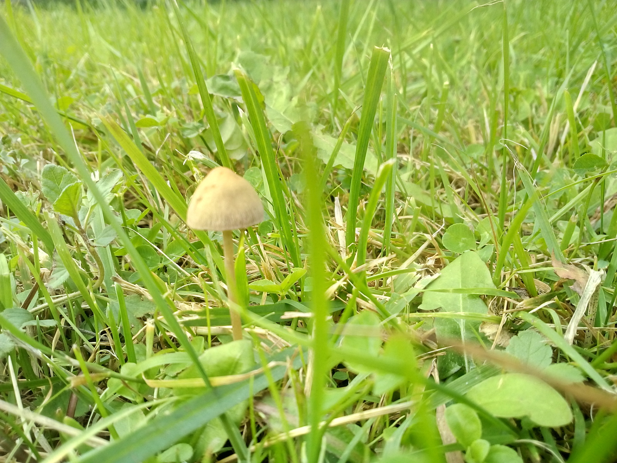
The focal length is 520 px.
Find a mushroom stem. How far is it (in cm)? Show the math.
Position in the image: (231, 284)
Opposite edges: (226, 230), (237, 339)
Apparent size = √((237 - 226)² + (339 - 230)²) = 110 px
Real size ≈ 2.8 cm
Depth = focal length × real size / apparent size = 520 × 2.8 / 110 = 13.2 cm
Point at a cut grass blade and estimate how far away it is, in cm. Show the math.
Position in the image: (366, 134)
Opposite edges: (347, 245), (381, 49)
Apparent size = √((381 - 347)² + (245 - 49)²) = 199 px
Real size ≈ 5.9 cm
Depth = focal length × real size / apparent size = 520 × 5.9 / 199 = 15.4 cm
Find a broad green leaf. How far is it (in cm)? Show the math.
Position in the image: (458, 301)
Opposite edges: (455, 360), (472, 250)
Apparent size = √((472 - 455)² + (360 - 250)²) = 111 px
Real size ≈ 3.2 cm
Depth = focal length × real size / apparent size = 520 × 3.2 / 111 = 15.0 cm
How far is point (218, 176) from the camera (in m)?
0.128
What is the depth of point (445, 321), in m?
0.144
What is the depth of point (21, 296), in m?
0.154
